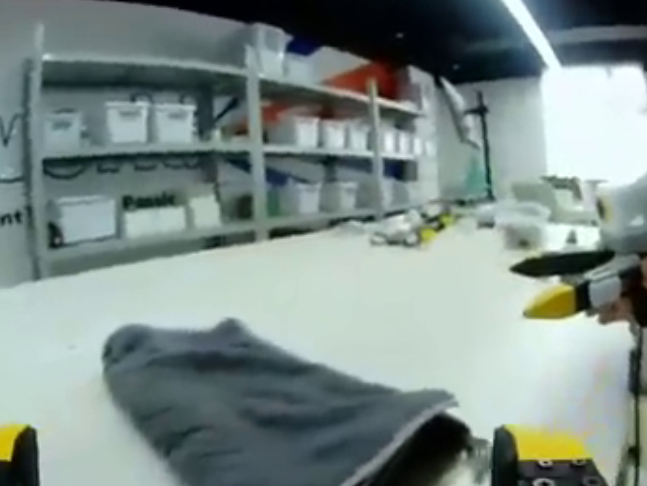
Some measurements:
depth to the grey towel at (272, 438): 237 millimeters
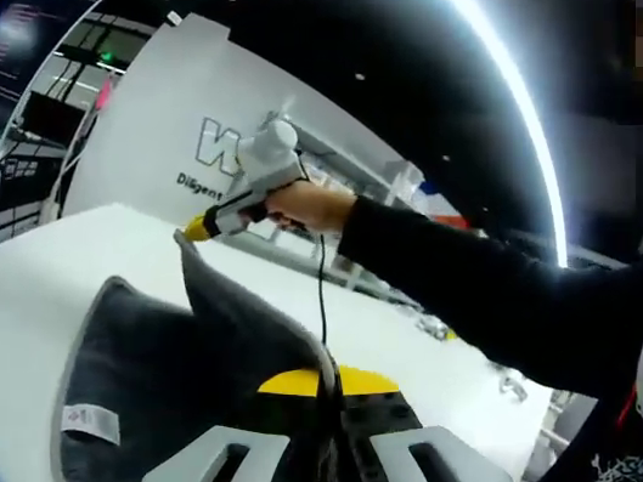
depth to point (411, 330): 1024 millimeters
